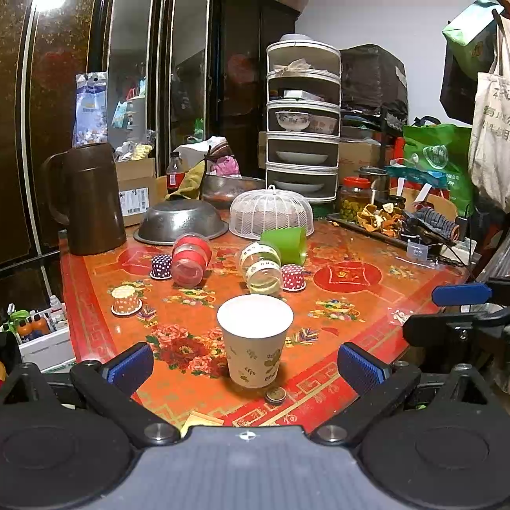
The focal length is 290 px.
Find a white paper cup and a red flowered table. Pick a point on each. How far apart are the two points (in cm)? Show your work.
White paper cup: at (254, 342), depth ≈ 24.7 cm
Red flowered table: at (346, 314), depth ≈ 42.1 cm
Offset in the image plane ≈ 14.6 cm
Depth offset = 42.1 - 24.7 = 17.4 cm
Distance = √(offset in the image plane² + depth offset²) = √(14.6² + 17.4²) = 22.7 cm
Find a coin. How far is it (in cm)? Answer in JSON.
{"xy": [275, 395], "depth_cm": 27.8}
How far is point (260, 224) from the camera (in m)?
0.675
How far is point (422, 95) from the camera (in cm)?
105.4
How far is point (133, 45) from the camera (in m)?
0.950
